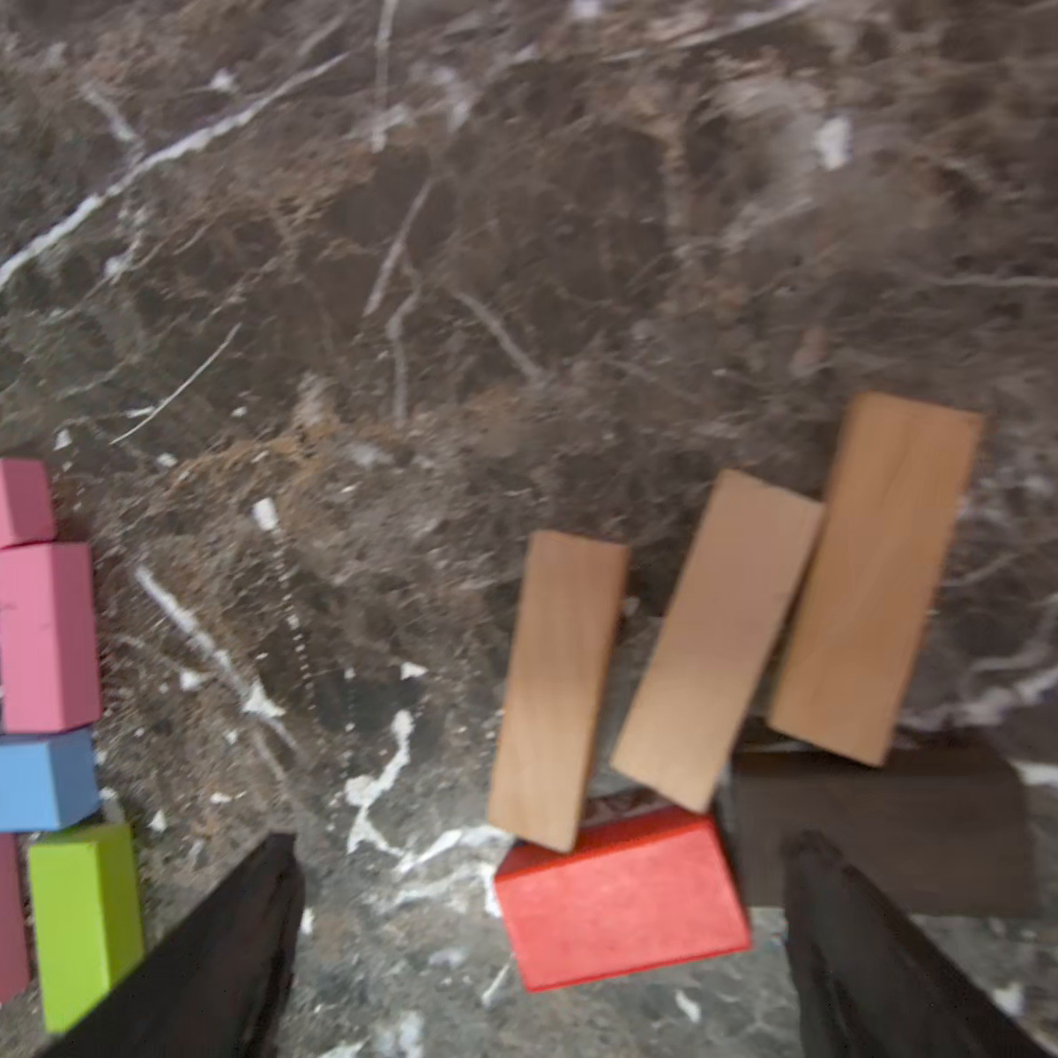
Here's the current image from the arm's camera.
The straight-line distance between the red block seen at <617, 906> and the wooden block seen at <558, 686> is 5.2 cm.
